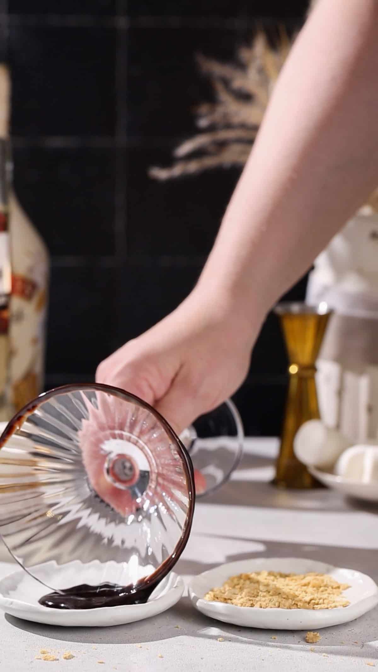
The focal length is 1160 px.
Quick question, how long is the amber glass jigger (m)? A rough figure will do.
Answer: 0.11 metres.
